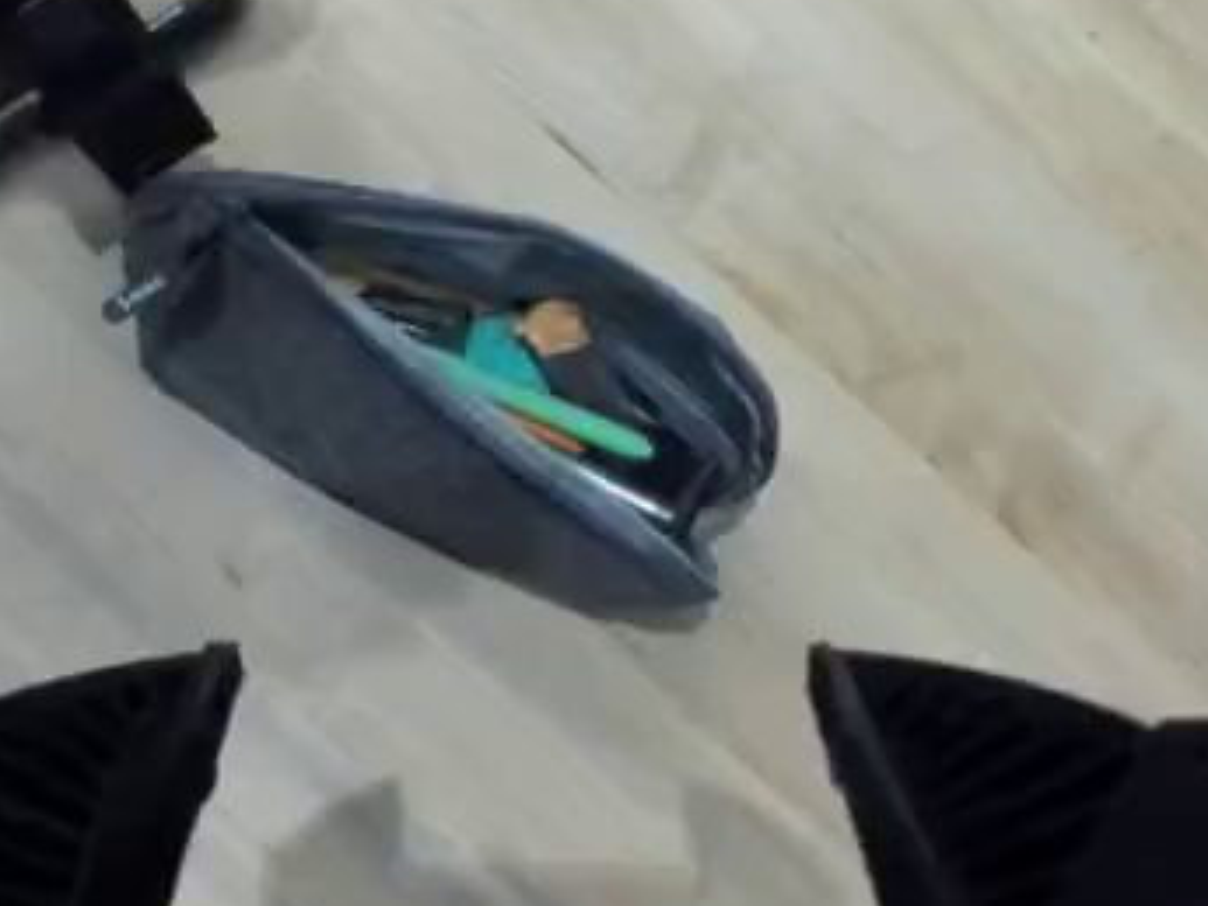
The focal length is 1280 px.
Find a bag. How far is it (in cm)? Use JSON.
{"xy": [302, 281], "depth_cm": 39.5}
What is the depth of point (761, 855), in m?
0.470
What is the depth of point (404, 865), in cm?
45.7
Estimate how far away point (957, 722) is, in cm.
15.5
